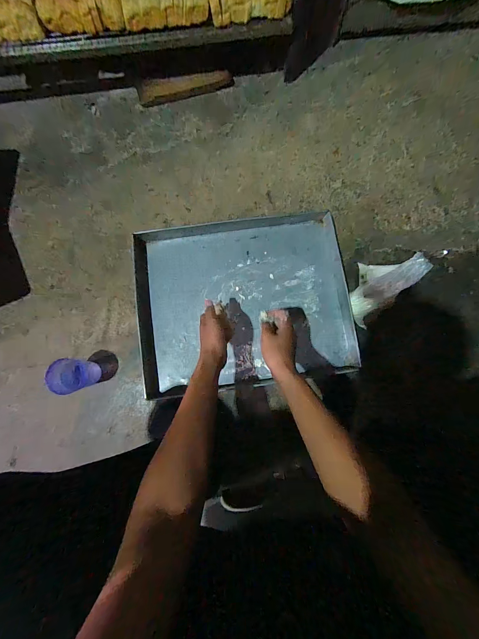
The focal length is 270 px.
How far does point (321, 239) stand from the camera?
728mm

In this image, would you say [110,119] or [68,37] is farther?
[110,119]

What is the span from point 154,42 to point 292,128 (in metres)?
0.40

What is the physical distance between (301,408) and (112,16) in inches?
36.61

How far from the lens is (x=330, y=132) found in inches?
31.55

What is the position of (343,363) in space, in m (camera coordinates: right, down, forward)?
(0.258, 0.111, 0.685)

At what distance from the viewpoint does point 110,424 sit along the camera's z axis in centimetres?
67.2

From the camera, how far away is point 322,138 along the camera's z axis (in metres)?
0.80

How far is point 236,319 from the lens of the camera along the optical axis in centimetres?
70.5

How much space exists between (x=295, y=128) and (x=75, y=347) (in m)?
0.85

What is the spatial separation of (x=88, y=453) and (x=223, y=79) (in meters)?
1.08

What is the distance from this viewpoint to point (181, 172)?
2.524 feet

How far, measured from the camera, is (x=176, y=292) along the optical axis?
2.358 ft

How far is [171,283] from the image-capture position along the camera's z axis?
2.355 ft

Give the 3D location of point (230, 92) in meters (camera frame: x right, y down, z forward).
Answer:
(-0.027, -0.661, 0.807)

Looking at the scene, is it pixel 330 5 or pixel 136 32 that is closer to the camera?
pixel 136 32

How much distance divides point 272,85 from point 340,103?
210mm

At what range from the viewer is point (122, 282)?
71.7 centimetres

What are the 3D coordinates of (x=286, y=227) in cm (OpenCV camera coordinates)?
(12.6, -24.8, 74.4)

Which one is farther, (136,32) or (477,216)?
(477,216)

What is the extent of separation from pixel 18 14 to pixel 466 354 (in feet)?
4.32
